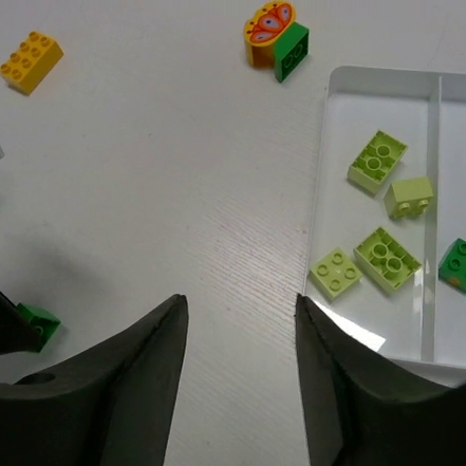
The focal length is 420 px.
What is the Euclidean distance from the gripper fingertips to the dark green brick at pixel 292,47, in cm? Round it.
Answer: 34 centimeters
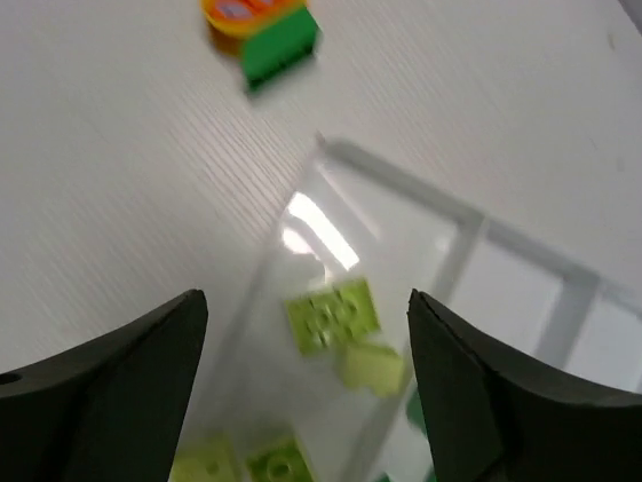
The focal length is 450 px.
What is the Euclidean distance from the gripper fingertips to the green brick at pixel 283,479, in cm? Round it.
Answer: 14 centimeters
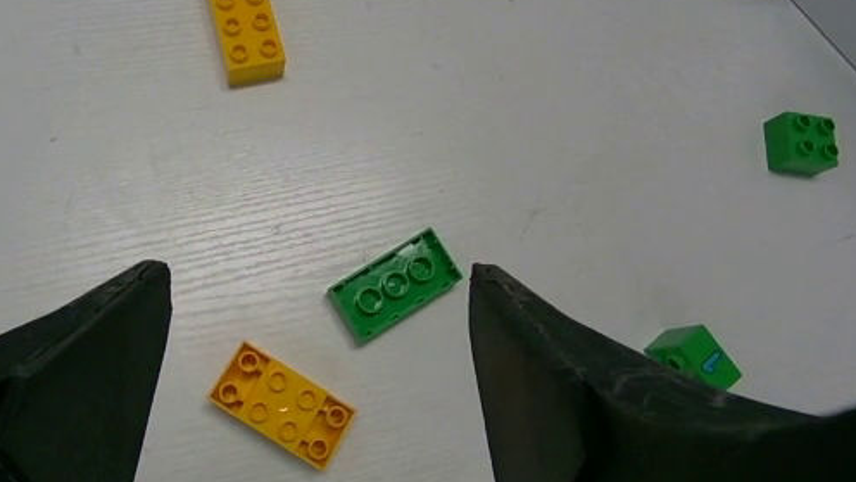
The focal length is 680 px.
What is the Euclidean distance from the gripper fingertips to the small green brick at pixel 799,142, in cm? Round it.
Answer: 38 centimeters
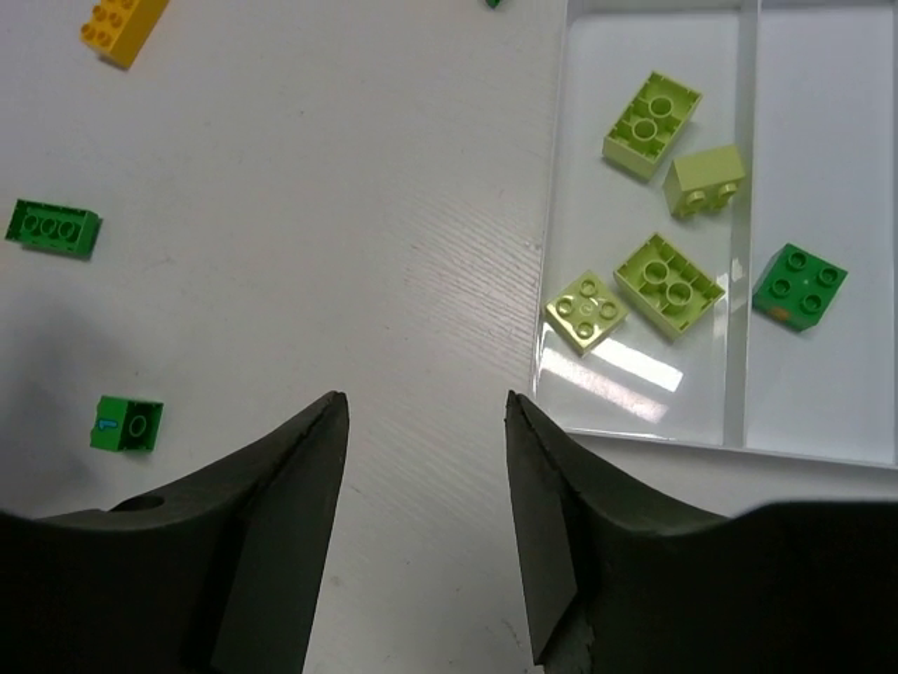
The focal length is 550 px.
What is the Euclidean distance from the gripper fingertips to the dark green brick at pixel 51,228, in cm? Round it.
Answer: 38 centimeters
